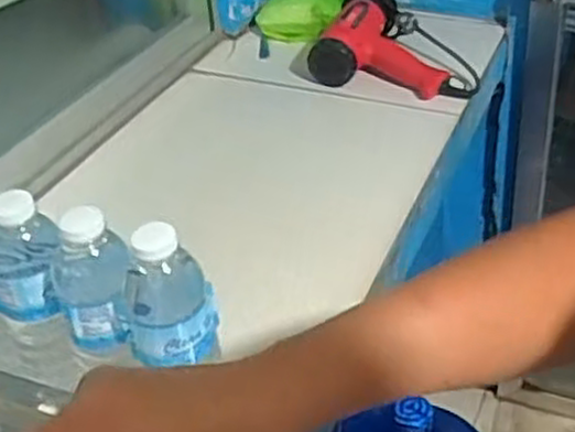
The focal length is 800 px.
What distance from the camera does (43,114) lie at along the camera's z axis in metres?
1.036

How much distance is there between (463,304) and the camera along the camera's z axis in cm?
38.7

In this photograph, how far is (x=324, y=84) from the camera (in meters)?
1.119

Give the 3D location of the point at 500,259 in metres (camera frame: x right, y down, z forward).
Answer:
(0.110, 0.022, 0.405)

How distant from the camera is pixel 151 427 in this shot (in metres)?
0.328

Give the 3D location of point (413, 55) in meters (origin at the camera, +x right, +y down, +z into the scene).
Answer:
(0.180, -0.228, 1.110)

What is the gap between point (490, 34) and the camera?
124.7 cm

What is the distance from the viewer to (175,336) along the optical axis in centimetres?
60.2

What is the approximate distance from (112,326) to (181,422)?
0.310m

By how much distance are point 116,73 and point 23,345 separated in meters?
0.526

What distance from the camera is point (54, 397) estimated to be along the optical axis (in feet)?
2.265

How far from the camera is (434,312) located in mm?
383

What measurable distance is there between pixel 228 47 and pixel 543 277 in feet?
2.974

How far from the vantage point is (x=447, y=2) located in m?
1.284

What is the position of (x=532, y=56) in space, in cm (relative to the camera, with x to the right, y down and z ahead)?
(39.2, -25.4, 123.0)

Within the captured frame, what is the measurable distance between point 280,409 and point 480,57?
1.004 m
